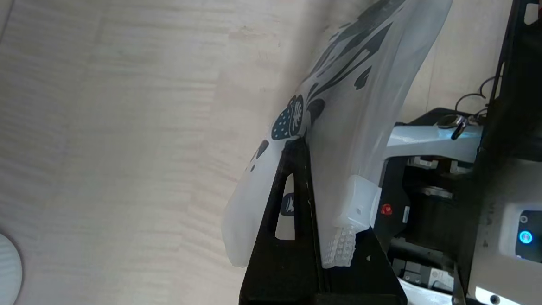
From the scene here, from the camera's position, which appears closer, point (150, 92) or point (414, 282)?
point (150, 92)

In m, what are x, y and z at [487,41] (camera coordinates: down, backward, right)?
(-0.392, -1.044, 0.765)

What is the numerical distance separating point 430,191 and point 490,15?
0.745 meters

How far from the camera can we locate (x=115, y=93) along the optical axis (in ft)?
0.952

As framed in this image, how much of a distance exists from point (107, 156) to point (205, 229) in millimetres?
114

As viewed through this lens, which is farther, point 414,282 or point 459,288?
point 414,282

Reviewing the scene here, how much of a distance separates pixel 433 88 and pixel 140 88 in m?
1.023

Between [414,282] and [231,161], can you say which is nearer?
[231,161]

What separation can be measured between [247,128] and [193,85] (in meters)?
0.066

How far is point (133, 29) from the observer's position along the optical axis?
0.980 feet

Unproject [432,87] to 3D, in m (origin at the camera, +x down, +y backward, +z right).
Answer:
(-0.224, -1.029, 0.559)

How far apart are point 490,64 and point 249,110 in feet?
3.705

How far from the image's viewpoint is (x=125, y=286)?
0.260 metres

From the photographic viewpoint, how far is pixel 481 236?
1.285ft

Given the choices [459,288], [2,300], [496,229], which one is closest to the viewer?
[2,300]

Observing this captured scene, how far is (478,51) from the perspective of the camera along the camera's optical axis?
3.414 ft

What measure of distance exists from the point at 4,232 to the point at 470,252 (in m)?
0.540

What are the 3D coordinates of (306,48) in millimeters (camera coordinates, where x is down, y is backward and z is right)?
(-96, -280, 33)

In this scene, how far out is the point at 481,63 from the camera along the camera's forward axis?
1.035 metres

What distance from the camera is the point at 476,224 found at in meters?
0.407

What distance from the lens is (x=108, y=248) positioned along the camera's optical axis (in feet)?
0.876

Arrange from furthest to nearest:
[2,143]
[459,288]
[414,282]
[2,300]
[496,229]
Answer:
[414,282] > [459,288] > [496,229] > [2,143] > [2,300]

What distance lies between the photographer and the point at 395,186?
767 mm
